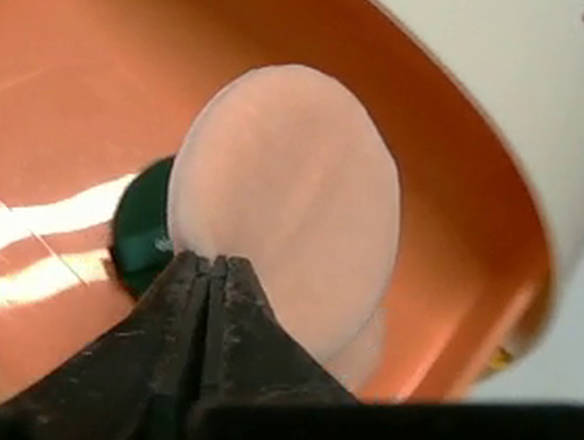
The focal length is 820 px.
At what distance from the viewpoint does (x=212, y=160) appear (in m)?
0.158

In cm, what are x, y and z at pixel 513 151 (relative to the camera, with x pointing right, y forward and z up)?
(5.4, 20.5, 1.7)

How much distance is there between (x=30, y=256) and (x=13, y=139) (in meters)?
0.035

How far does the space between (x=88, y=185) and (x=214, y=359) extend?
149 mm

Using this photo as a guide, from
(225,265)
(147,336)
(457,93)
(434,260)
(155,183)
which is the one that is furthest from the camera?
(434,260)

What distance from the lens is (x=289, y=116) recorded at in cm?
17.3

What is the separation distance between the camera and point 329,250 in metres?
0.174

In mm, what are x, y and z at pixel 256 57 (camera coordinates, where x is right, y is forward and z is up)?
(-11, 256, 51)

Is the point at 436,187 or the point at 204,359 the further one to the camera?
the point at 436,187

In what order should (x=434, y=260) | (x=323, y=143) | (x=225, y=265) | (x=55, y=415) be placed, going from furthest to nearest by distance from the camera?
(x=434, y=260)
(x=323, y=143)
(x=225, y=265)
(x=55, y=415)

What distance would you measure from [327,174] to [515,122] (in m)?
0.058

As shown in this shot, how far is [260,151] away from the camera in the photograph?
16.6 centimetres

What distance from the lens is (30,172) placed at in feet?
0.753

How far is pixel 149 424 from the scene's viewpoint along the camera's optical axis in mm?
76

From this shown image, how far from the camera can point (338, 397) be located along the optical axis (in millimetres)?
84

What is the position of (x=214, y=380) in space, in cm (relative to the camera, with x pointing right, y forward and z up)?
(-0.8, 8.8, -1.7)

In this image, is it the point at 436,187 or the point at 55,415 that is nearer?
the point at 55,415

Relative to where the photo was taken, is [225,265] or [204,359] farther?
[225,265]

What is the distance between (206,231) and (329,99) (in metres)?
0.047

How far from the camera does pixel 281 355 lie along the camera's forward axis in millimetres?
97

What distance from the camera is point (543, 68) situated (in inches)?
8.50

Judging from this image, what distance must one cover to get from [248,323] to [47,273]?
0.131 m

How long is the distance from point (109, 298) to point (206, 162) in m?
0.084
